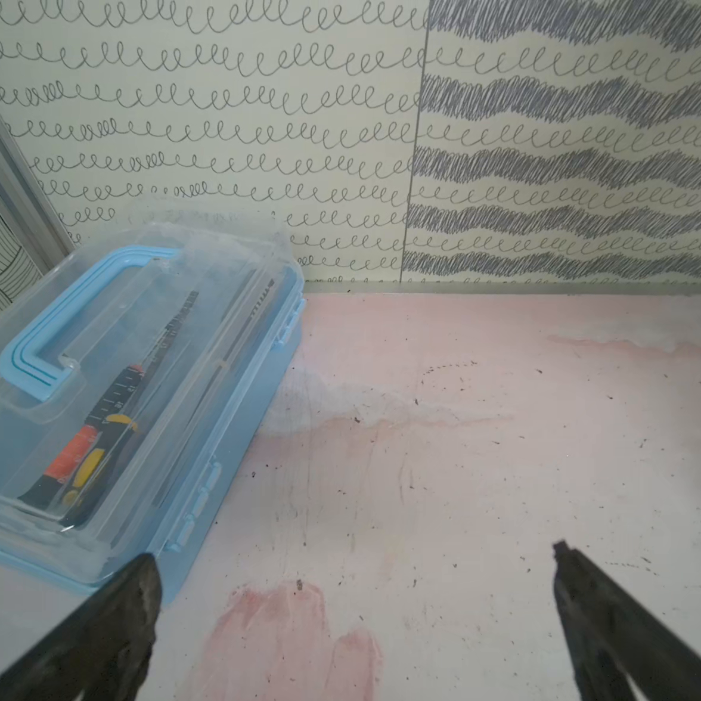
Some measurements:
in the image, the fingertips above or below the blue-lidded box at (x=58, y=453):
below
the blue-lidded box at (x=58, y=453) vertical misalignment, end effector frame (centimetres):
down: 6.7
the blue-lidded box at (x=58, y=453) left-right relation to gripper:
left
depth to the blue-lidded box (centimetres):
23.1
